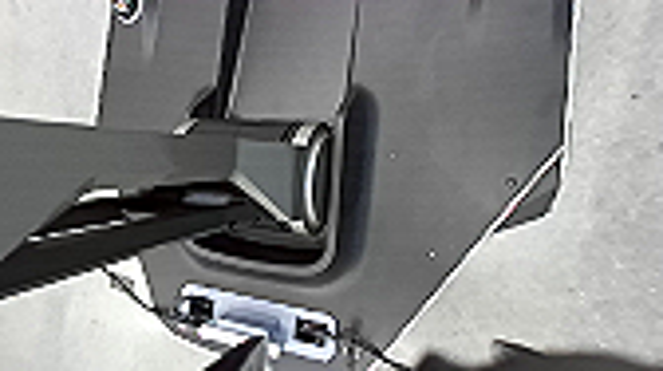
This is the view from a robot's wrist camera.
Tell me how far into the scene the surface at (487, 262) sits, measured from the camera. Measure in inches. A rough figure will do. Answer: 26
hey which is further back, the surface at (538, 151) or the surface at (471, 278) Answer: surface at (471, 278)
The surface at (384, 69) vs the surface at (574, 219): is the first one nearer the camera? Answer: Yes.
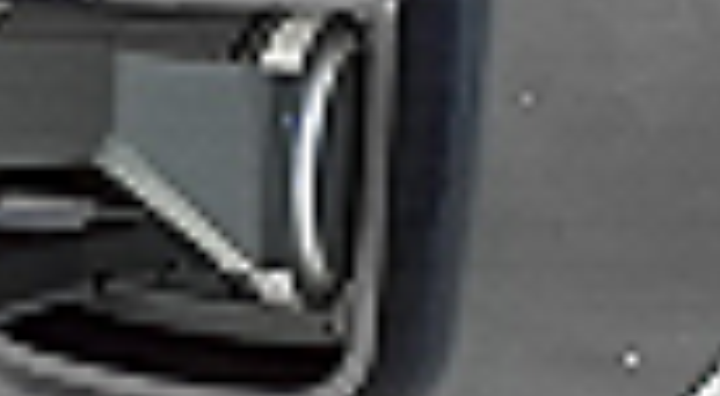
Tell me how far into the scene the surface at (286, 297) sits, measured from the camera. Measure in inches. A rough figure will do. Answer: 14
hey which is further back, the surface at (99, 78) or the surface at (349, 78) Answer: surface at (349, 78)
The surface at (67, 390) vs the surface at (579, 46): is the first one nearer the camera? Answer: No.
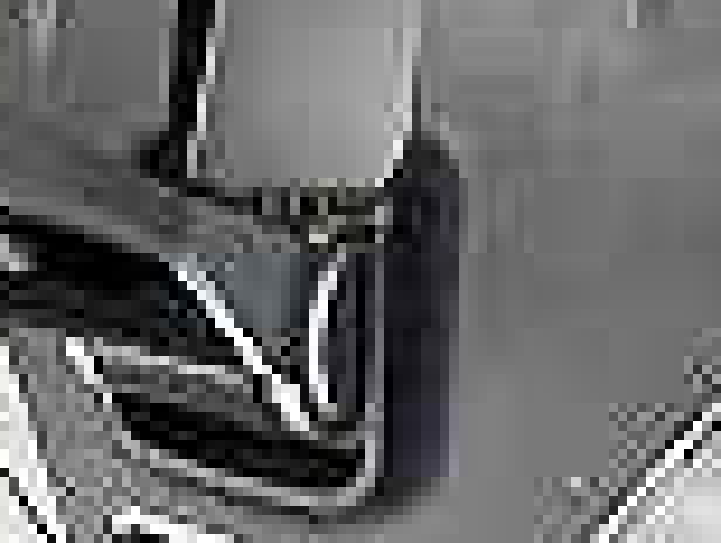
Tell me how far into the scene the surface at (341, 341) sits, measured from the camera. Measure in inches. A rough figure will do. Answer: 18
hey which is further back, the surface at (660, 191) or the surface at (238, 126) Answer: surface at (238, 126)
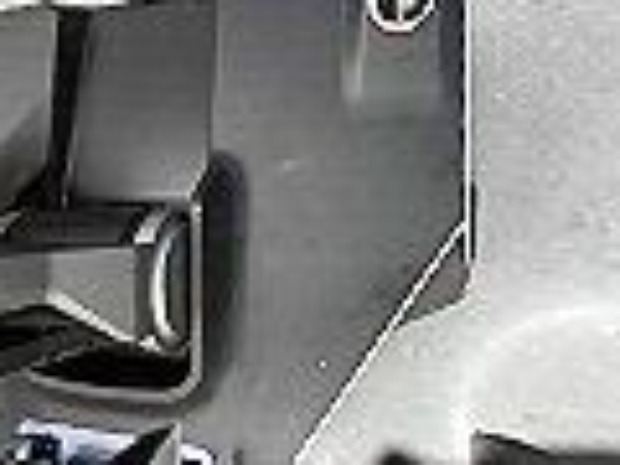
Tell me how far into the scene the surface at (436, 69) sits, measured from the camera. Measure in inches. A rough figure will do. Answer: 16
